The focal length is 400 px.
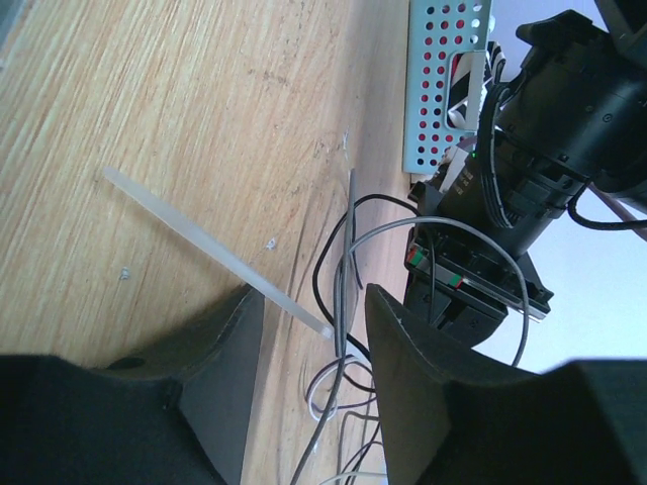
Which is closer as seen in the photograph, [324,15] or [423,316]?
[324,15]

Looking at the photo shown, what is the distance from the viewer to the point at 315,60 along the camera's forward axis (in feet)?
0.640

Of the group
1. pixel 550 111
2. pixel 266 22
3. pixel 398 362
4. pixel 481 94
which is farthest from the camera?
pixel 481 94

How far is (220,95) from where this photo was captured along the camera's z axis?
12.5 cm

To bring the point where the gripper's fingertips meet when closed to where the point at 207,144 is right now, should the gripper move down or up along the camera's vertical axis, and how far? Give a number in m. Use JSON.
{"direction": "up", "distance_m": 0.049}

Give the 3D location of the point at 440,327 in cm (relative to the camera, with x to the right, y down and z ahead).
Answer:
(6.4, 4.6, 22.2)

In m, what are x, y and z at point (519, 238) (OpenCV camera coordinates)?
(0.106, -0.003, 0.217)

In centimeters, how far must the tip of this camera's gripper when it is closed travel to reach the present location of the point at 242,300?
3.5

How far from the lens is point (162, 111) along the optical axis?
0.333ft

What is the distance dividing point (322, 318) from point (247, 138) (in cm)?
13.7

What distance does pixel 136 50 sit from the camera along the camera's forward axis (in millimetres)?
92

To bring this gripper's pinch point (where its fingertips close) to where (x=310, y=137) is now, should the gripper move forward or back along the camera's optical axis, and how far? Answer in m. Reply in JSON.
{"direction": "forward", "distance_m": 0.052}

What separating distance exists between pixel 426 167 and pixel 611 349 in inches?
18.47

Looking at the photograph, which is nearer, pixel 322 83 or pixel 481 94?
pixel 322 83

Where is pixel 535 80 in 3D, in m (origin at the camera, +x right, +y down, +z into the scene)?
(0.106, -0.083, 0.198)

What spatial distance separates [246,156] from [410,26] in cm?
37.6

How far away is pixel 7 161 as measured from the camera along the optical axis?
0.224ft

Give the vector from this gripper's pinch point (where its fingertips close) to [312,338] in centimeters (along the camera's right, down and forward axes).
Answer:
(-0.2, 3.7, 8.5)

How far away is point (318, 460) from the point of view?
0.269 meters

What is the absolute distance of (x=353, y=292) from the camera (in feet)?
1.016

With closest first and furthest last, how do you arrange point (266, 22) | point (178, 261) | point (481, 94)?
1. point (178, 261)
2. point (266, 22)
3. point (481, 94)

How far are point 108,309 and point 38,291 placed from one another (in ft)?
0.058

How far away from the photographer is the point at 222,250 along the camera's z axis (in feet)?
0.442

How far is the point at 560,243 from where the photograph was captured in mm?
705

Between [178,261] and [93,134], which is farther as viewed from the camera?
[178,261]

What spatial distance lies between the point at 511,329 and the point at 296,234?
62.3cm

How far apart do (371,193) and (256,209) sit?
0.205 m
